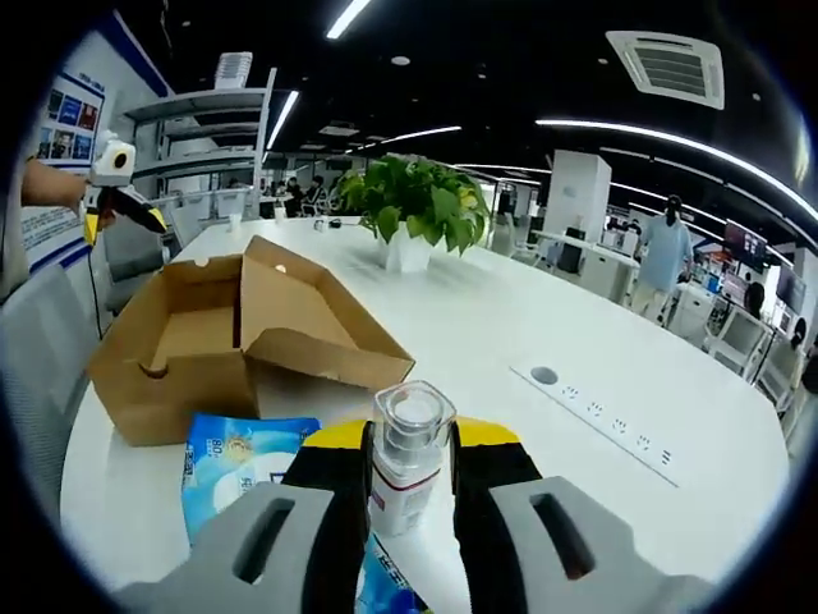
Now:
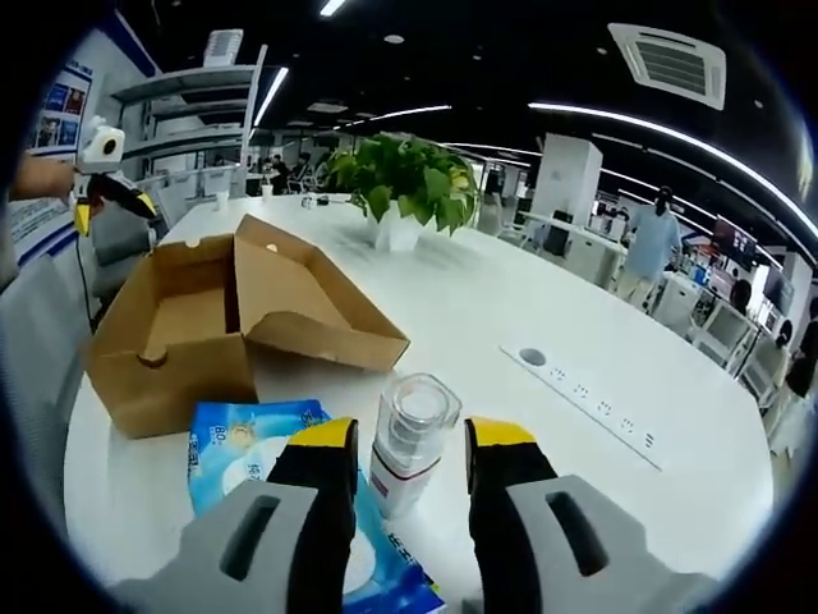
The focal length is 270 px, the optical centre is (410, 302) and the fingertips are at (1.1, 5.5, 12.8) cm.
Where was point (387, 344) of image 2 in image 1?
[391, 364]
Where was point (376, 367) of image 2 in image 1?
[379, 387]
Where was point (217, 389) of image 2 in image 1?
[218, 402]
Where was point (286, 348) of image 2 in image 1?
[287, 365]
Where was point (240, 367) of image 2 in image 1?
[241, 382]
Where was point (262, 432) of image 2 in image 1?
[259, 448]
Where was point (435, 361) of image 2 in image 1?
[441, 381]
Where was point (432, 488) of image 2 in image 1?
[433, 504]
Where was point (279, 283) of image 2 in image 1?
[287, 303]
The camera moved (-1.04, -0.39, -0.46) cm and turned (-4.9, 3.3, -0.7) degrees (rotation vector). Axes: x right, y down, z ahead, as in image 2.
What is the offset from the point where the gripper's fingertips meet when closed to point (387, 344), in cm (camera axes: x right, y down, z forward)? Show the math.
Same point in image 1: (391, 364)
Lens distortion: small
With the camera's turn undone = (391, 364) rotated by (4.9, -3.3, 0.7) degrees = (375, 340)
Disparity in x = 375 - 387 = -12 px
Pixels from centre = 375 - 410 = -35 px
Depth = (focal length * move right - pixels from centre * move ahead) / disparity = (270 * (-1.04) - (-35) * (-0.46)) / (-12) = (-280.8 - 16.1) / (-12) = -296.9 / (-12) = 24.7 cm
Right of the camera = (x - centre x) * depth / focal length = (387 - 410) * 24.7 / 270 = -2.1 cm
Down from the camera = (y - centre y) * depth / focal length = (344 - 302) * 24.7 / 270 = 3.8 cm
From the fingertips = (right, down, depth) - fingertips = (-2.1, 3.8, 24.7) - (1.1, 5.5, 12.8) = (-3.2, -1.7, 11.9) cm
If I closed now, would that point be between the fingertips? no
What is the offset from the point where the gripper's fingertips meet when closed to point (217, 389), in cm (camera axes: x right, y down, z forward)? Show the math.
Same point in image 1: (218, 402)
Lens distortion: too large to triangulate
Estimated depth ≈ 16.0 cm
Right of the camera ≈ -14.7 cm
Down from the camera ≈ 6.7 cm
From the fingertips = (right, down, depth) - fingertips = (-14.7, 6.7, 16.0) - (1.1, 5.5, 12.8) = (-15.8, 1.2, 3.2) cm
If I closed now, would that point be between the fingertips? no
